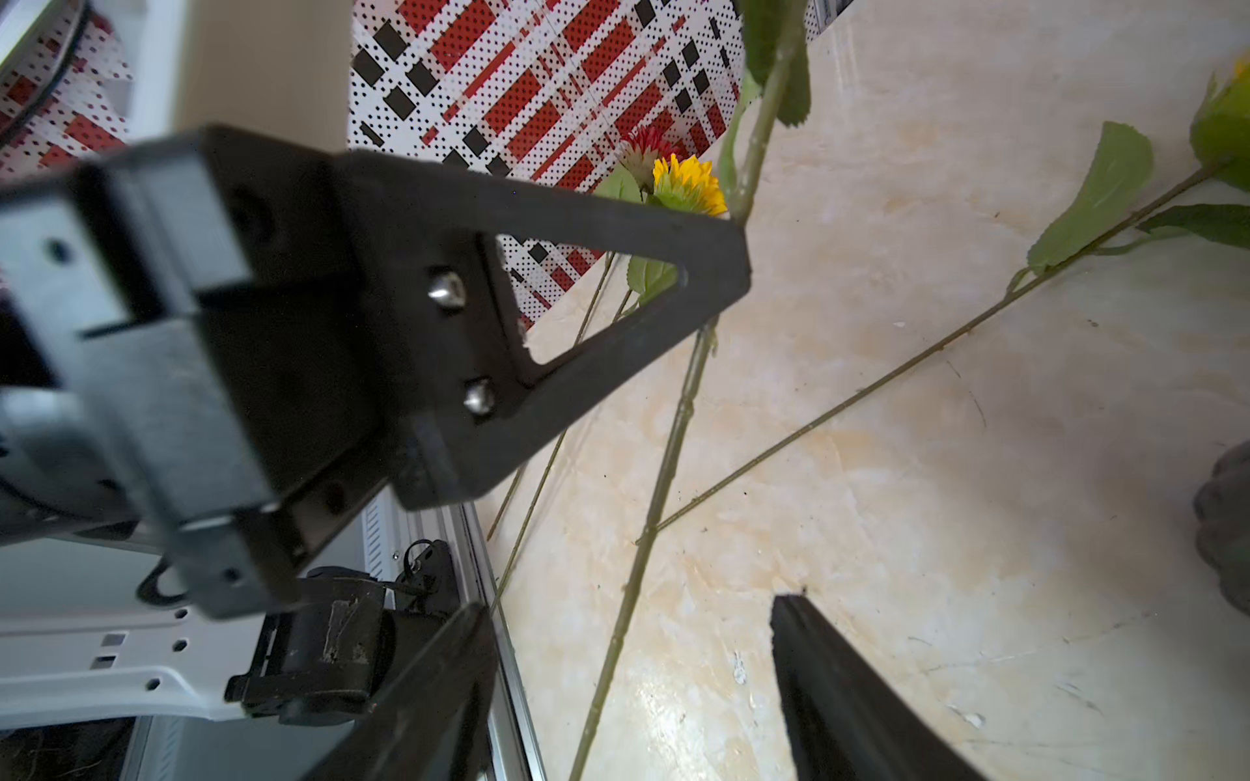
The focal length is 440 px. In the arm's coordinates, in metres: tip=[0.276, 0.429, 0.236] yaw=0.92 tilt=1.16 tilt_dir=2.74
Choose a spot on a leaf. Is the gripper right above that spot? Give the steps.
Leaf: at (1065, 234)
Where the gripper would land: (816, 693)
Gap right in the picture ≈ 0.212 m
Gap up in the picture ≈ 0.227 m
Picture right, in the arm's axes = (cos(yaw), sin(yaw)) = (cos(0.92), sin(0.92)) = (0.606, 0.796)
Picture up, in the arm's axes = (-sin(yaw), cos(yaw)) = (-0.796, 0.606)
Move = gap right × picture right + gap up × picture up = 0.212 × (0.606, 0.796) + 0.227 × (-0.796, 0.606) = (-0.052, 0.306) m
Target = tip + move = (0.276, 0.429) + (-0.052, 0.306) = (0.224, 0.735) m
Distance to move = √((-0.052)² + 0.306²) = 0.310 m
Lined up (within 0.02 m)? 0.310 ≥ 0.02, so no
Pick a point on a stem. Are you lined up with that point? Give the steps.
Stem: at (1139, 215)
Where the gripper would land: (816, 693)
Gap right in the picture ≈ 0.246 m
Gap up in the picture ≈ 0.223 m
Picture right, in the arm's axes = (cos(yaw), sin(yaw)) = (cos(0.92), sin(0.92)) = (0.606, 0.796)
Picture up, in the arm's axes = (-sin(yaw), cos(yaw)) = (-0.796, 0.606)
Move = gap right × picture right + gap up × picture up = 0.246 × (0.606, 0.796) + 0.223 × (-0.796, 0.606) = (-0.028, 0.331) m
Target = tip + move = (0.276, 0.429) + (-0.028, 0.331) = (0.248, 0.760) m
Distance to move = √((-0.028)² + 0.331²) = 0.332 m
Lined up (within 0.02 m)? 0.332 ≥ 0.02, so no
